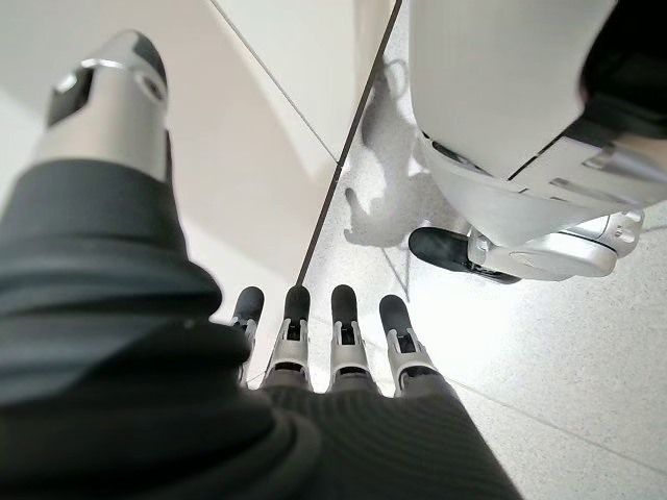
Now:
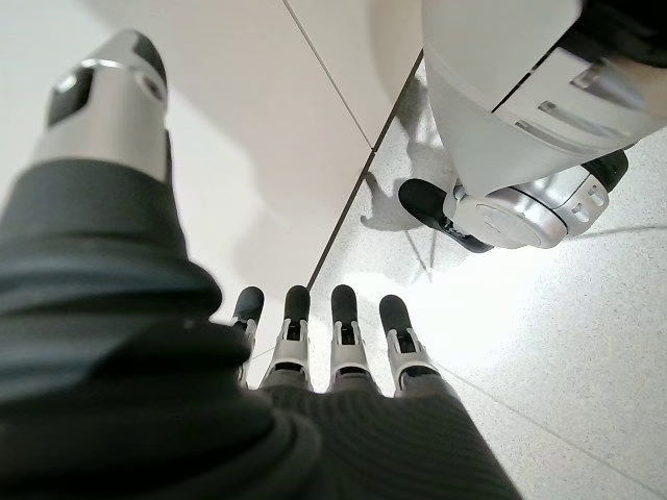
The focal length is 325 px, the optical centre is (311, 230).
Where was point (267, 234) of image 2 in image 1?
[240, 254]
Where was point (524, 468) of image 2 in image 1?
[527, 465]
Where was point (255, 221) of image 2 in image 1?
[226, 240]
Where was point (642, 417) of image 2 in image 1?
[630, 395]
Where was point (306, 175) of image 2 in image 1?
[274, 191]
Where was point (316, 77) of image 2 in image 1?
[272, 95]
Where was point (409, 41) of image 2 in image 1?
[358, 60]
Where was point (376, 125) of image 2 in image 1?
[338, 140]
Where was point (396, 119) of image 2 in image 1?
[357, 134]
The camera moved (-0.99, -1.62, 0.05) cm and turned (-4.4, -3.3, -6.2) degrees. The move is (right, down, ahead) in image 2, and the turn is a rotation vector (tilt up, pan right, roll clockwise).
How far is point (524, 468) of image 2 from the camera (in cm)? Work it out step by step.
Same point in image 1: (527, 465)
Lens distortion: too large to triangulate
Depth by eye ≈ 57.2 cm
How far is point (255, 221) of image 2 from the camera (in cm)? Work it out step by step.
Same point in image 1: (226, 240)
Lens distortion: small
With the camera's turn undone = (226, 240) rotated by (4.4, 3.3, 6.2) degrees = (246, 207)
Shift in y = 207 - 221 = -14 px
Pixels from centre = 207 - 230 = -23 px
Depth = (focal length · move down - pixels from centre · move ahead) / shift = (325 · (-1.62) - (-23) · 0.05) / (-14) = (-526.5 - (-1.15)) / (-14) = -525.35 / (-14) = 37.5 cm
